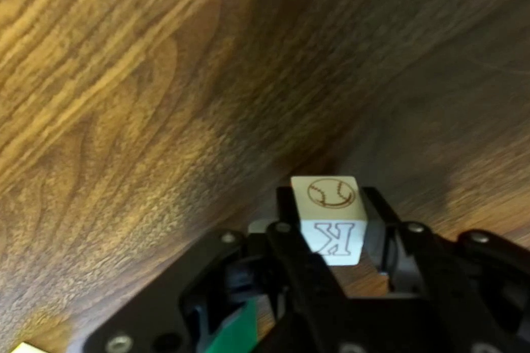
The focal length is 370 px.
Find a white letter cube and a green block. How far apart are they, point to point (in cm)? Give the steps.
White letter cube: at (331, 218), depth ≈ 15.1 cm
Green block: at (239, 329), depth ≈ 20.4 cm
Offset across the image ≈ 7.8 cm
Depth offset = 20.4 - 15.1 = 5.3 cm
Distance = √(offset across the image² + depth offset²) = √(7.8² + 5.3²) = 9.4 cm
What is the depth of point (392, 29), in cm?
15.4
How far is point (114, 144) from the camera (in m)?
0.177
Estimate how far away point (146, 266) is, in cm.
22.0
